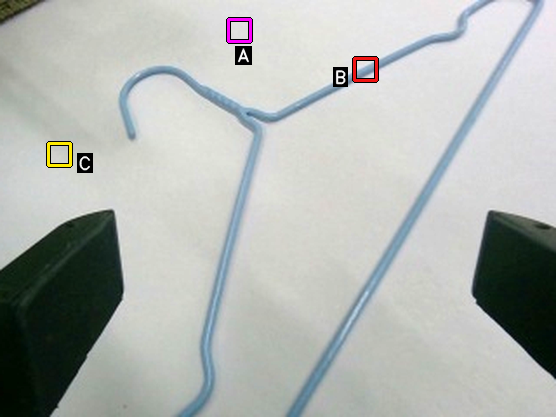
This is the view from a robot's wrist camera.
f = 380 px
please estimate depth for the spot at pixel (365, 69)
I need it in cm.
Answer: approx. 24.7 cm
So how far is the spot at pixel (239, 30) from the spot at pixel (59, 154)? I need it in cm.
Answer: approx. 15.0 cm
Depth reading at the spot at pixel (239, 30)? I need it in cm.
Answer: approx. 27.2 cm
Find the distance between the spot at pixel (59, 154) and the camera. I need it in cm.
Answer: approx. 22.7 cm
